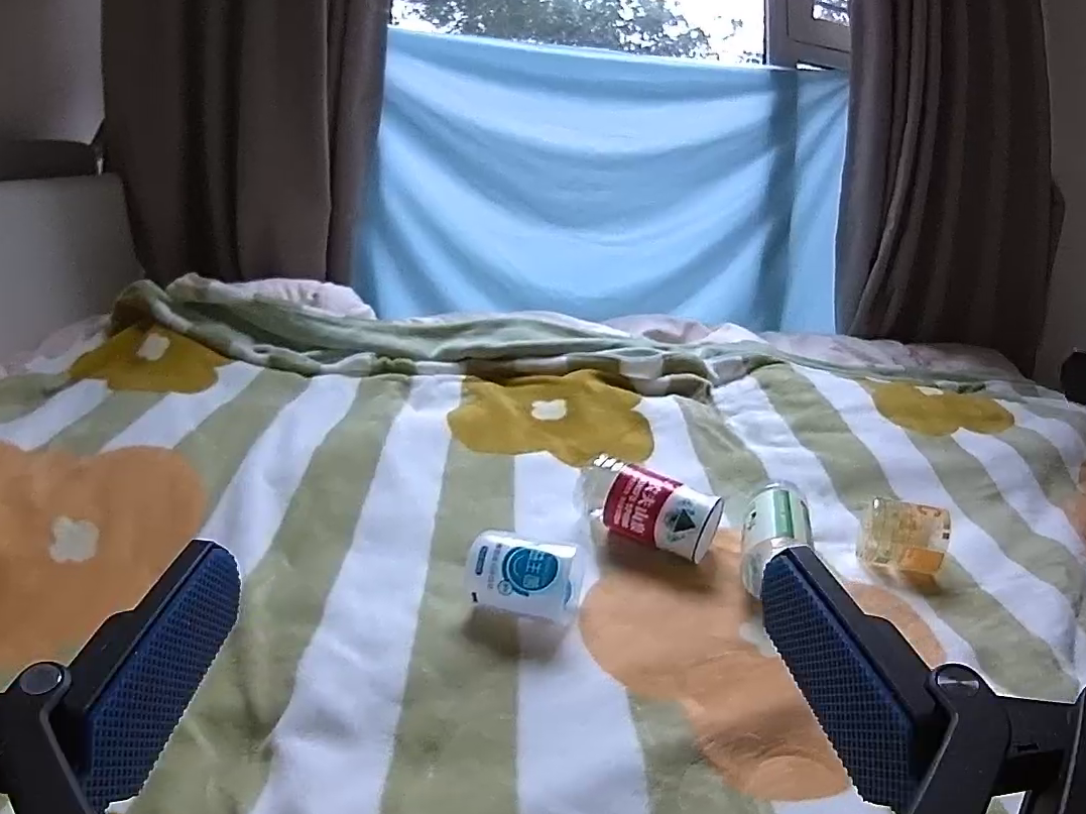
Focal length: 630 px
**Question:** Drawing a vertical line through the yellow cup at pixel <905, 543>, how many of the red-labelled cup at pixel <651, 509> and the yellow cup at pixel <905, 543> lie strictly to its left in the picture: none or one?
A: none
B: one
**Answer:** B

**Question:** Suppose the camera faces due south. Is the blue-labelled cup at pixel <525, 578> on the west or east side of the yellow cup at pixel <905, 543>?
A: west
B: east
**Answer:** B

